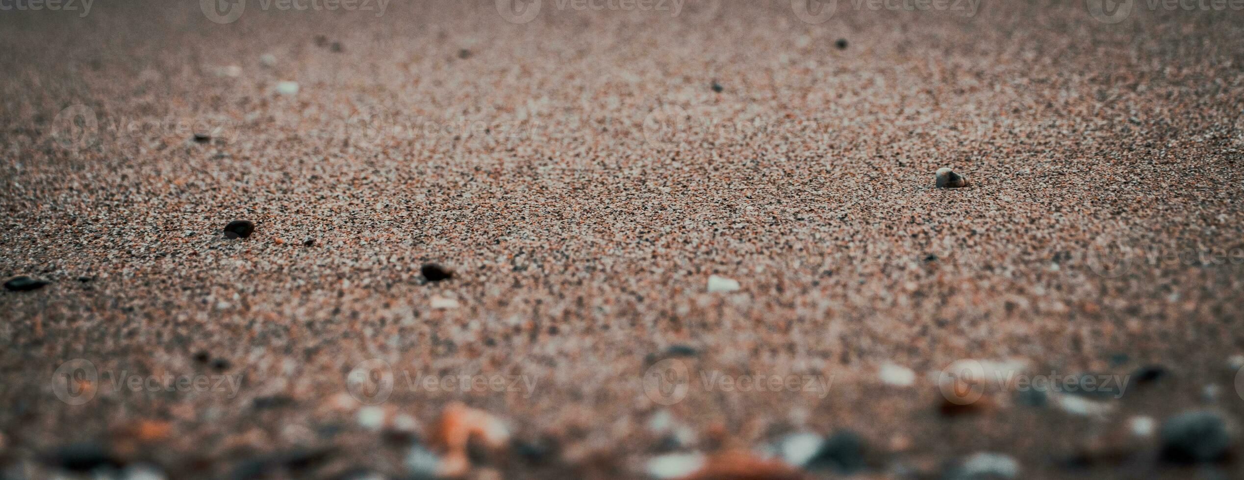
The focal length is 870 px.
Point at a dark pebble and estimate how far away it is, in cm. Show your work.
Position in the image: (1194, 438)
Opposite edges: (1162, 441), (1231, 435)
Span in the image = sqrt((1231 - 1162)^2 + (441 - 435)^2) = 69 px
Physical span ≈ 1.3 cm
Distance = focal length * physical span / span in the image = 870 * 1.3 / 69 = 16.4 cm
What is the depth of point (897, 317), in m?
0.207
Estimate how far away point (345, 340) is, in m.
0.208
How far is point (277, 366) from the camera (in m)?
0.200
